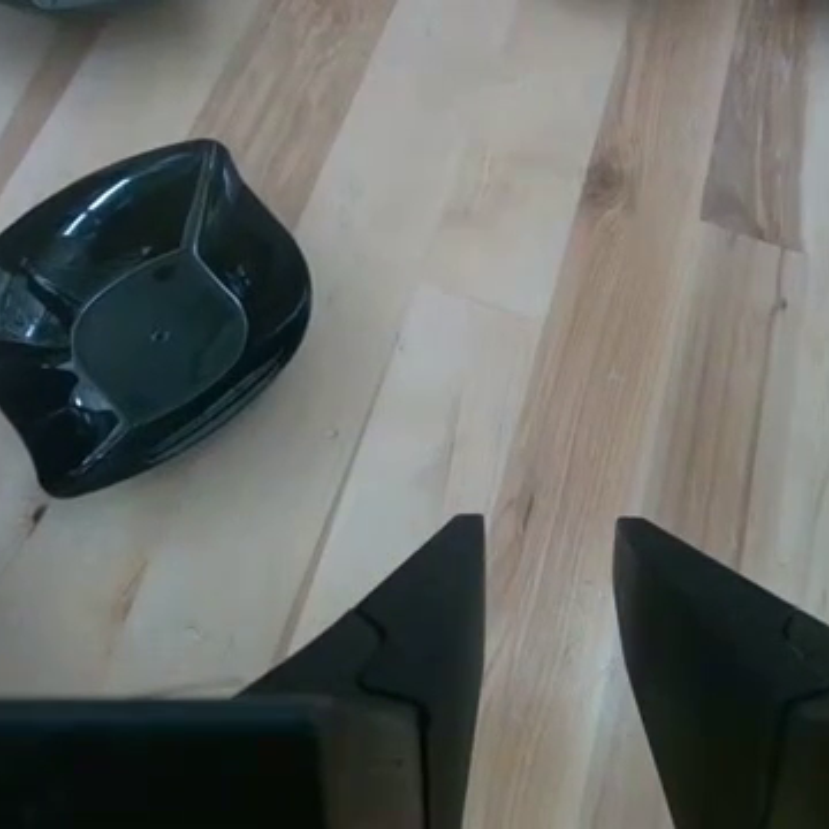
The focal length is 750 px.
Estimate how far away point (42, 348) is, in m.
0.200
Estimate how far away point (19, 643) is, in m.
0.193
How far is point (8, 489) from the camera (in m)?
0.206
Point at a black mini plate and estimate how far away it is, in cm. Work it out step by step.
Location: (134, 318)
Opposite edges: (64, 191), (209, 432)
Span in pixels = √((209 - 64)² + (432 - 191)²) = 281 px
Physical span ≈ 8.1 cm
Distance = focal length · physical span / span in pixels = 750 · 8.1 / 281 = 21.6 cm
